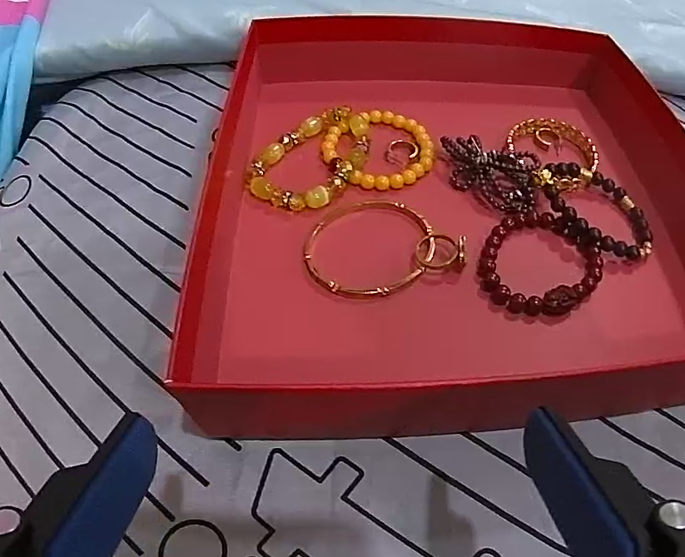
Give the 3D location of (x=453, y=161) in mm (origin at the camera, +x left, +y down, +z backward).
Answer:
(-61, -64, -272)

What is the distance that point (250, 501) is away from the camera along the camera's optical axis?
17.0 cm

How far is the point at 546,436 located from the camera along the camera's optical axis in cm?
10.1

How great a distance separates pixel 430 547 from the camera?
16.0cm

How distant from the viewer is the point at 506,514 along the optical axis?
16.5 centimetres

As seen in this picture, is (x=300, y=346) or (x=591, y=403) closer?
(x=591, y=403)

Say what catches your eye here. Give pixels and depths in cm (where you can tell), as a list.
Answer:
- gold bangle [369, 258]
- red tray [627, 387]: 15.8 cm
- gold chain bracelet [552, 131]

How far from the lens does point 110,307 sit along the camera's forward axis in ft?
0.717

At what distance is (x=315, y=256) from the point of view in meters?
0.234

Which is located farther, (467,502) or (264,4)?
(264,4)

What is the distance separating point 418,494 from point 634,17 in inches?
15.95

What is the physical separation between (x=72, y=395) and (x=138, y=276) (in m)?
0.065

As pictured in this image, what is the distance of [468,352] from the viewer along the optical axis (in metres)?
0.204

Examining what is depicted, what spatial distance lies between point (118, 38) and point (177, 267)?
196mm

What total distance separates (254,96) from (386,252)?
132 millimetres

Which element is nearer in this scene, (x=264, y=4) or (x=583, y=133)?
(x=583, y=133)

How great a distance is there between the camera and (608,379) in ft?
0.489

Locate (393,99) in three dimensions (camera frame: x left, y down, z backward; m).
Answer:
(-0.032, -0.112, -0.305)
